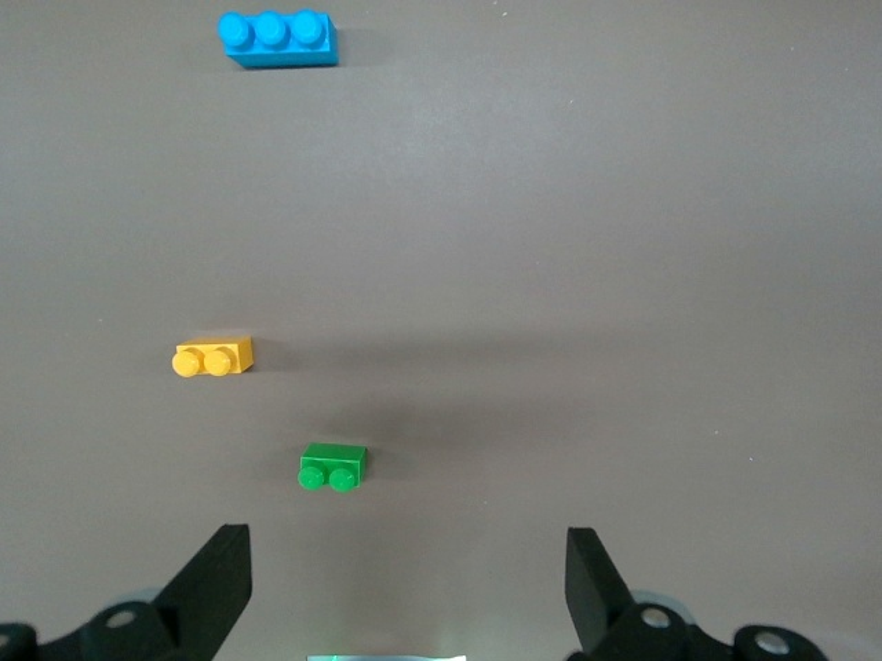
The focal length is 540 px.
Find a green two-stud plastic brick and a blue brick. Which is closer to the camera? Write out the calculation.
Green two-stud plastic brick: at (332, 464), depth ≈ 55.6 cm
Blue brick: at (268, 40), depth ≈ 46.0 cm
Comparison: 46.0 < 55.6
Answer: blue brick
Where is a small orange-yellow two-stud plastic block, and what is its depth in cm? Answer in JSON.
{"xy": [218, 357], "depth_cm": 52.1}
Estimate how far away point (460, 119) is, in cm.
52.0
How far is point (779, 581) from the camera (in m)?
0.63
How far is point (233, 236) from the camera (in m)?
0.54
